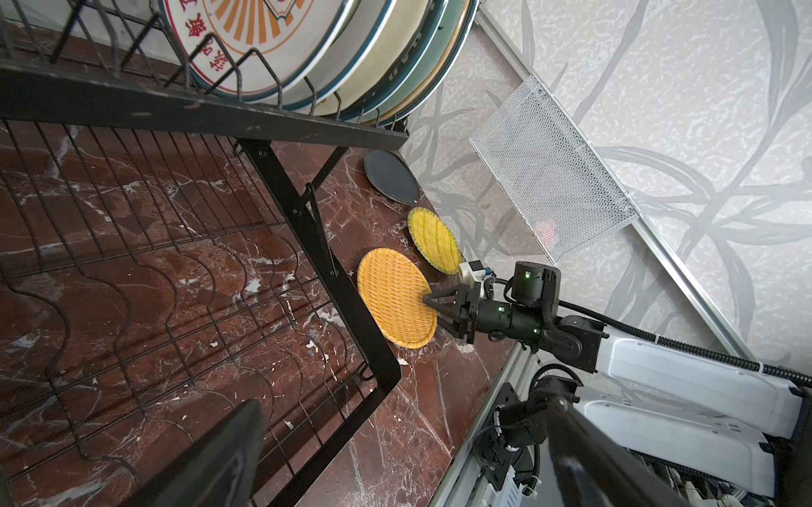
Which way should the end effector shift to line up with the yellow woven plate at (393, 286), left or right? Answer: left
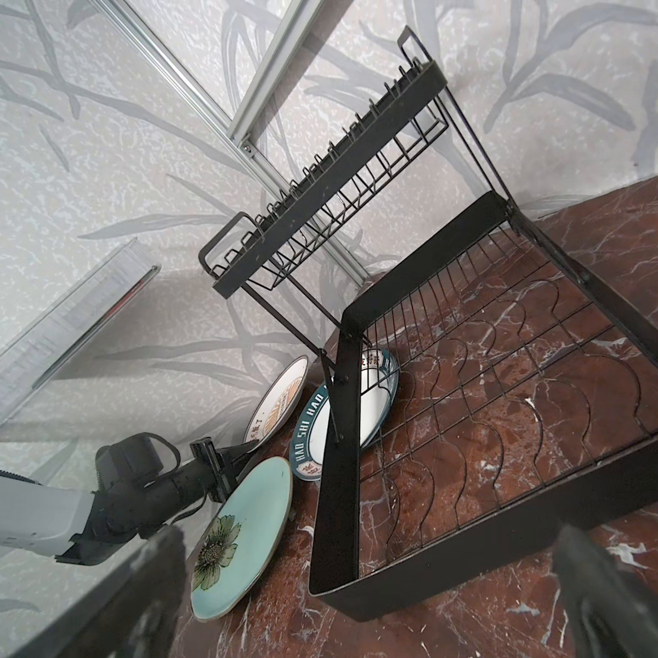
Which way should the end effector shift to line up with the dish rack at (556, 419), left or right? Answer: right
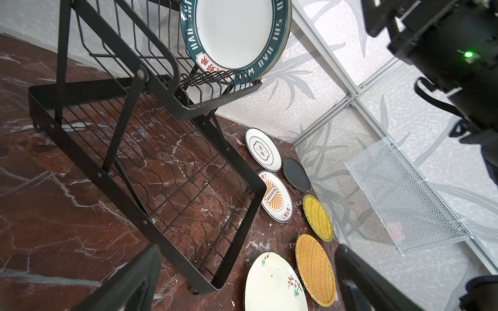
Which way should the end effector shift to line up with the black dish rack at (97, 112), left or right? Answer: left
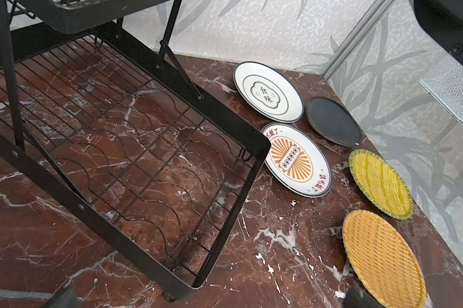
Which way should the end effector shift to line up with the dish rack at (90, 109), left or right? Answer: left
